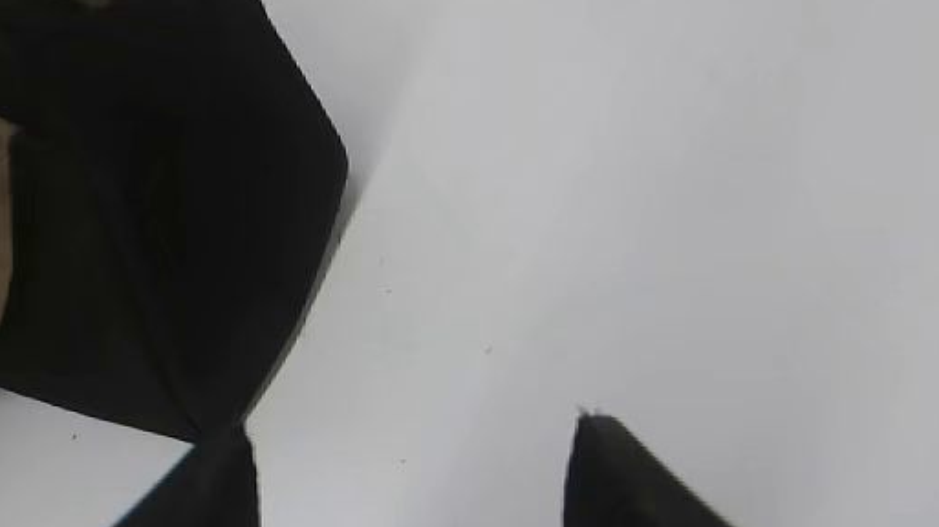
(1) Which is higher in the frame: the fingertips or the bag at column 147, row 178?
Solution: The bag at column 147, row 178.
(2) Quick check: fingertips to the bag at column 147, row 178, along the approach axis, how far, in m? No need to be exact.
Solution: 0.19 metres.
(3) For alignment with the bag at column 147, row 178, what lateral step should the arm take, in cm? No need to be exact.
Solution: 8 centimetres left.
